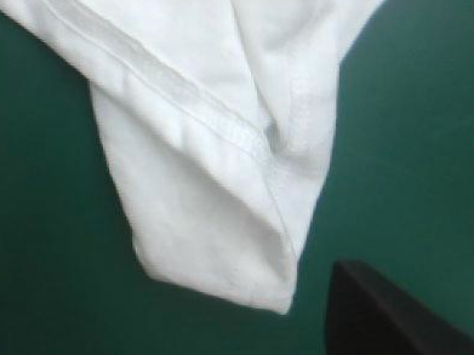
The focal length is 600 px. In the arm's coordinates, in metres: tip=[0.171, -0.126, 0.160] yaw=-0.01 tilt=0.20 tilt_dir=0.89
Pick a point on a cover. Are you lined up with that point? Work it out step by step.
Cover: pixel (175, 158)
Going straight down, the gripper lands at: (133, 200)
Gap right in the picture ≈ 0.014 m
Gap up in the picture ≈ 0.013 m
Picture right, in the arm's axes = (cos(yaw), sin(yaw)) = (cos(-0.01), sin(-0.01)) = (1.000, -0.010)
Picture up, in the arm's axes = (-sin(yaw), cos(yaw)) = (0.010, 1.000)
Move = gap right × picture right + gap up × picture up = 0.014 × (1.000, -0.010) + 0.013 × (0.010, 1.000) = (0.014, 0.013) m
New position = tip + move = (0.171, -0.126) + (0.014, 0.013) = (0.185, -0.113) m
Length of the move = √(0.014² + 0.013²) = 0.019 m
Lined up (within 0.02 m)? 0.019 < 0.02, so yes
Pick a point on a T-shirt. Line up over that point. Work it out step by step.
T-shirt: pixel (199, 67)
Going straight down, the gripper lands at: (133, 200)
Gap right in the picture ≈ 0.023 m
Gap up in the picture ≈ 0.041 m
Picture right, in the arm's axes = (cos(yaw), sin(yaw)) = (cos(-0.01), sin(-0.01)) = (1.000, -0.010)
Picture up, in the arm's axes = (-sin(yaw), cos(yaw)) = (0.010, 1.000)
Move = gap right × picture right + gap up × picture up = 0.023 × (1.000, -0.010) + 0.041 × (0.010, 1.000) = (0.023, 0.041) m
New position = tip + move = (0.171, -0.126) + (0.023, 0.041) = (0.194, -0.085) m
Length of the move = √(0.023² + 0.041²) = 0.047 m
Lined up before moving (within 0.02 m)? 0.047 ≥ 0.02, so no
